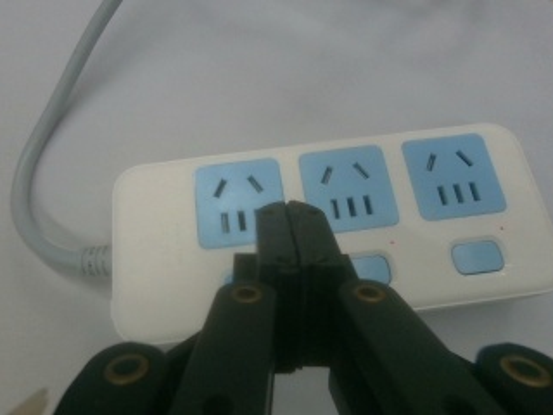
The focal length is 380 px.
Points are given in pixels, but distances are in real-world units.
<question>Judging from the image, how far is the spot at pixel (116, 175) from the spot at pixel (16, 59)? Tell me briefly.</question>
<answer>Close to 9.6 cm.</answer>
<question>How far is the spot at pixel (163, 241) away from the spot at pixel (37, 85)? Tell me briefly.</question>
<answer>I'd say 12.9 cm.</answer>
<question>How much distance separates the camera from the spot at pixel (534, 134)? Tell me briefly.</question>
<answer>Somewhere near 19.5 cm.</answer>
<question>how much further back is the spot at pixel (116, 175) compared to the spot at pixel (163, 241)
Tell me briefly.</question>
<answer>Looks like 4.0 cm.</answer>
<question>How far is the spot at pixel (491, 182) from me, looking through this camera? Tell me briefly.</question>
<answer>The depth is 15.2 cm.</answer>
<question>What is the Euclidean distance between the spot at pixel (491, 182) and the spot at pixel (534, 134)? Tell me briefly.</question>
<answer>~6.8 cm</answer>
